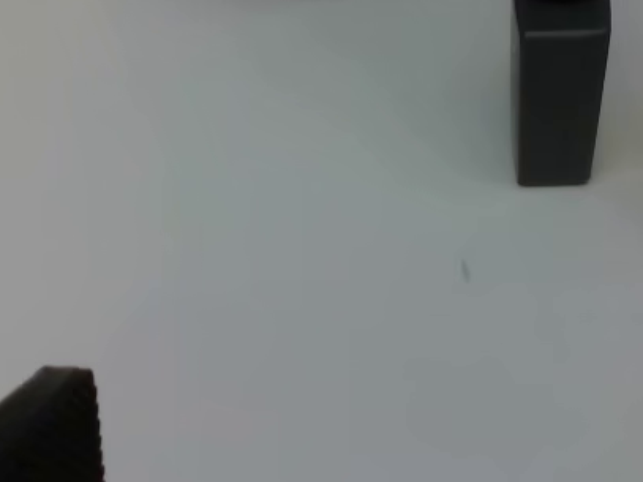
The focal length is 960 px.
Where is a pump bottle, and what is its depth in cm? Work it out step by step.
Location: (560, 62)
Edges: (515, 21), (610, 21)
Apparent span = 610 - 515 = 95 px
Actual span ≈ 3.4 cm
Distance from the camera = focal length * actual span / apparent span = 960 * 3.4 / 95 = 34.4 cm
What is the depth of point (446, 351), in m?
0.396
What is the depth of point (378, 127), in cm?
46.4
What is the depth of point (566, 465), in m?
0.366
